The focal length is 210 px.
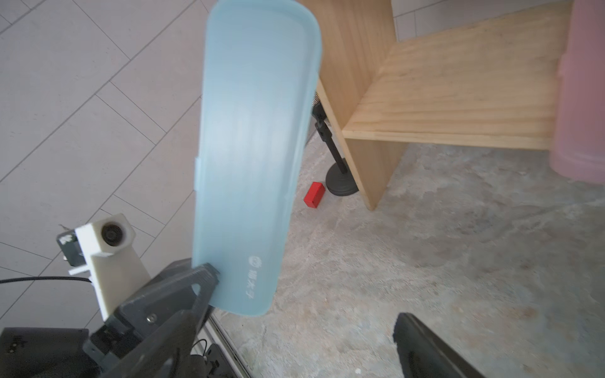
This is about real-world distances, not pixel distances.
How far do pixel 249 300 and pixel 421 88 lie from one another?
313 millimetres

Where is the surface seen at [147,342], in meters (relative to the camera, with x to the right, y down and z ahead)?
(-0.050, 0.046, 0.073)

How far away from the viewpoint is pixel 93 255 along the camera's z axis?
0.18m

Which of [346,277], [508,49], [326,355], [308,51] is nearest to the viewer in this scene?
[308,51]

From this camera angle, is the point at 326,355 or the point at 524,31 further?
the point at 326,355

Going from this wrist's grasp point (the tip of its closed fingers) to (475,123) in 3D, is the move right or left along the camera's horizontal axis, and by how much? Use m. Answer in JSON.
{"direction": "right", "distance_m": 0.183}

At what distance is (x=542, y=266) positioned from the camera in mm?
290

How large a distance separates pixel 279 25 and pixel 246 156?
79 millimetres

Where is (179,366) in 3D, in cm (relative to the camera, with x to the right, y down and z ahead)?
(-4.4, 6.0, 8.2)

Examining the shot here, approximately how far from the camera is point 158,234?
56.3 cm

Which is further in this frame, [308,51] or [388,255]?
[388,255]

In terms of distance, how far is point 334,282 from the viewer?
42.9cm

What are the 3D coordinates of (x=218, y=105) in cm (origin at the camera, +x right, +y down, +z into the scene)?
(-5.3, -6.2, 15.0)

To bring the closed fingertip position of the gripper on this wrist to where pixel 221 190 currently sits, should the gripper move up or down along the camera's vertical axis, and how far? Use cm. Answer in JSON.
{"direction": "up", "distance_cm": 5.7}

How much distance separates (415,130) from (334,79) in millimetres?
120

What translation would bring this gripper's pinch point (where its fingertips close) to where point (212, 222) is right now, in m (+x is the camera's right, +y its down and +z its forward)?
(-0.067, -0.032, 0.079)

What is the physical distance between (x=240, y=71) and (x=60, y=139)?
49.1 centimetres

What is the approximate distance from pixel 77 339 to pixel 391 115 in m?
0.41

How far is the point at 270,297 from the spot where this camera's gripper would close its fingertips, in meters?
0.09

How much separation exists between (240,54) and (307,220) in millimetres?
437

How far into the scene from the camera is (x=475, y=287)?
0.31 metres

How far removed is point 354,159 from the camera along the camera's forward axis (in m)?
0.36

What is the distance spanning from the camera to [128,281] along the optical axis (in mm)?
207

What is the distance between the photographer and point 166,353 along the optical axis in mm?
73

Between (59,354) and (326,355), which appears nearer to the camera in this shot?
(59,354)

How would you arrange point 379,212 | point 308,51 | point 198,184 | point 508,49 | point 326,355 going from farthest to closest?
point 379,212, point 326,355, point 508,49, point 198,184, point 308,51

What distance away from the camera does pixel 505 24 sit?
258mm
